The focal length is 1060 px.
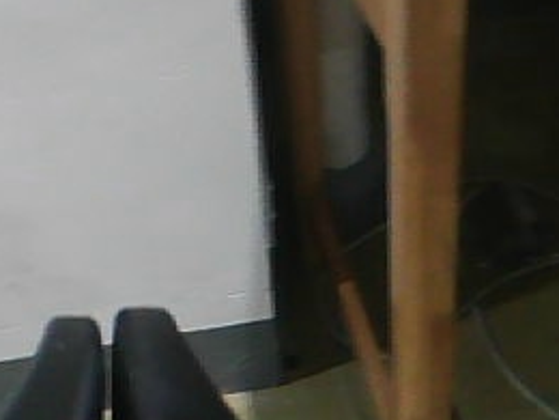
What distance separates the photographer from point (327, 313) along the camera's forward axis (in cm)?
139.9

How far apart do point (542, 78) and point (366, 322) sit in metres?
0.70

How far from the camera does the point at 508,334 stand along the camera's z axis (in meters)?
1.38

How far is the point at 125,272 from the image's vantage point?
3.764 ft

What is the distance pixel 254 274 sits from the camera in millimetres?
1193

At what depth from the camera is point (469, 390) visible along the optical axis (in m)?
1.30

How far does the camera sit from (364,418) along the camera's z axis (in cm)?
128.7

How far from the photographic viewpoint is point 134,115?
102.0cm

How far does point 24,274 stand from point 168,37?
1.039 feet

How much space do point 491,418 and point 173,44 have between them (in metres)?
0.59

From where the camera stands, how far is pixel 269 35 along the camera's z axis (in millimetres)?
1281

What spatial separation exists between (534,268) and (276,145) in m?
0.37

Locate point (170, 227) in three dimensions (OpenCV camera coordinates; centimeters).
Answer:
(-11.3, 1.9, 112.0)

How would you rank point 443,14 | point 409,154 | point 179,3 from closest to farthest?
point 443,14, point 409,154, point 179,3

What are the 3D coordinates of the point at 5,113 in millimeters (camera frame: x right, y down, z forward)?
(-258, -90, 987)

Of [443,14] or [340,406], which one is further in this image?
[340,406]

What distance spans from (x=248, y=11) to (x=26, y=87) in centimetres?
21.8

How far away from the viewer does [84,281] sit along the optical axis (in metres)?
1.14

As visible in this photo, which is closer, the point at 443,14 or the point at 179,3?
the point at 443,14

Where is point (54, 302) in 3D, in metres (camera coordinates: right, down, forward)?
(-0.208, 0.088, 0.986)

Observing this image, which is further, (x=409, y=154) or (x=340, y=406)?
(x=340, y=406)

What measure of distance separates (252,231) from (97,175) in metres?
0.19

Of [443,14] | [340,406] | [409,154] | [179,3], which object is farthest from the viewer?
[340,406]
